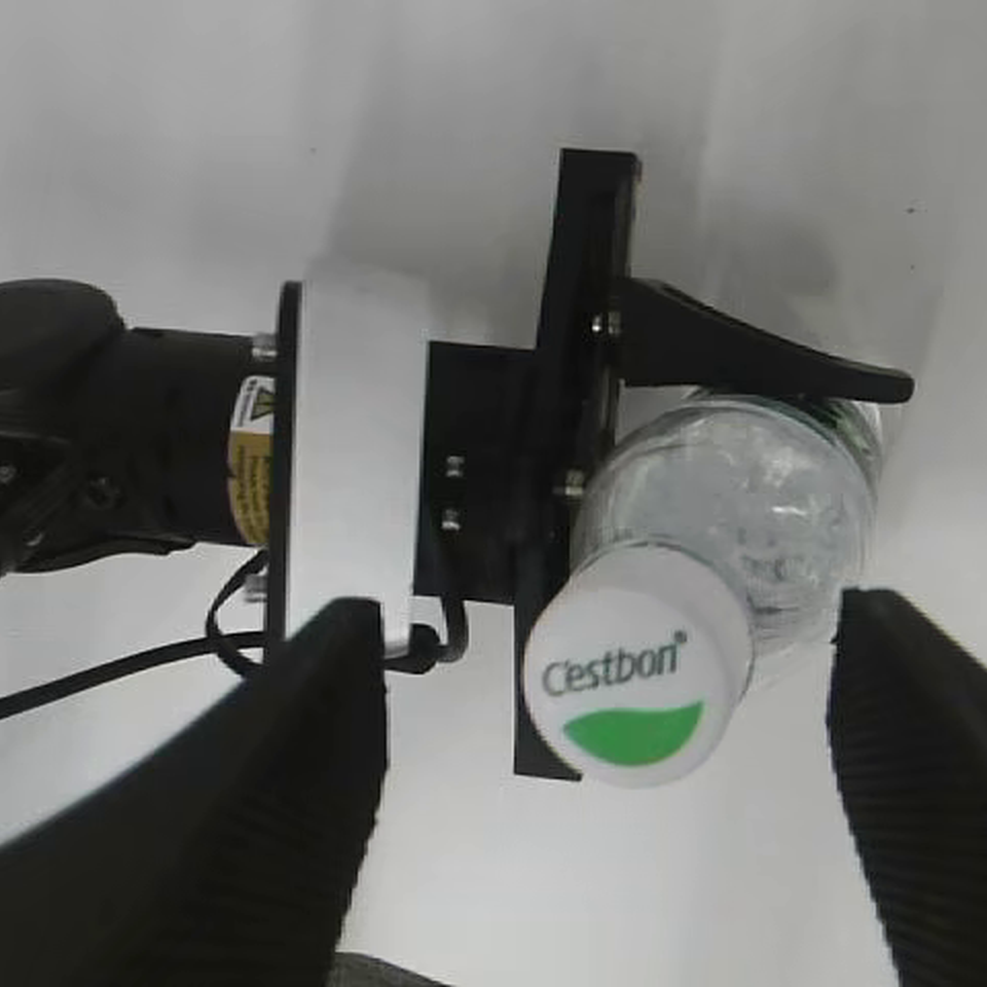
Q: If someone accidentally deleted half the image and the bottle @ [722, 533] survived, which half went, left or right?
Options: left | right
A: left
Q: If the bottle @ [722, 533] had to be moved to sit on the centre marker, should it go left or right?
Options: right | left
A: left
